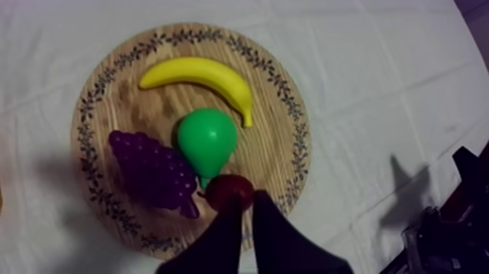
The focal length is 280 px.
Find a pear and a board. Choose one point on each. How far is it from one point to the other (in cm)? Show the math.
Pear: pixel (207, 139), depth ≈ 31.4 cm
Board: pixel (280, 146), depth ≈ 39.6 cm
Offset across the image ≈ 9.3 cm
Depth offset = 39.6 − 31.4 = 8.2 cm
Total distance = √(offset across the image² + depth offset²) = √(9.3² + 8.2²) = 12.4 cm
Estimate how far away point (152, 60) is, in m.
0.358
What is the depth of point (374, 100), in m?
0.480
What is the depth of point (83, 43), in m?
0.339
